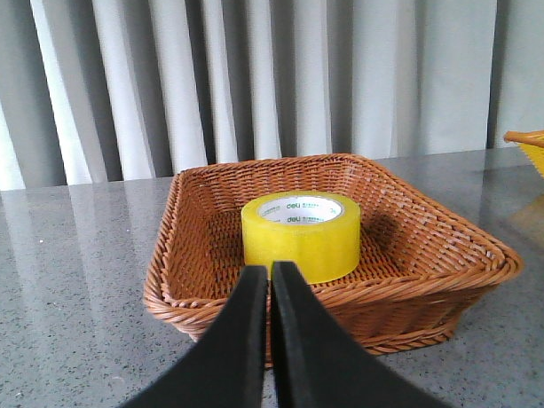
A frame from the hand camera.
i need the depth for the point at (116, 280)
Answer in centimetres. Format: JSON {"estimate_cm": 42.0}
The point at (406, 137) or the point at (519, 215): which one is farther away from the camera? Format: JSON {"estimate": "point at (406, 137)"}
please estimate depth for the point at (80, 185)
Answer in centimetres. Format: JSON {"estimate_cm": 74.1}
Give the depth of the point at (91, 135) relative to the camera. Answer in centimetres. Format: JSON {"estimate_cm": 74.1}
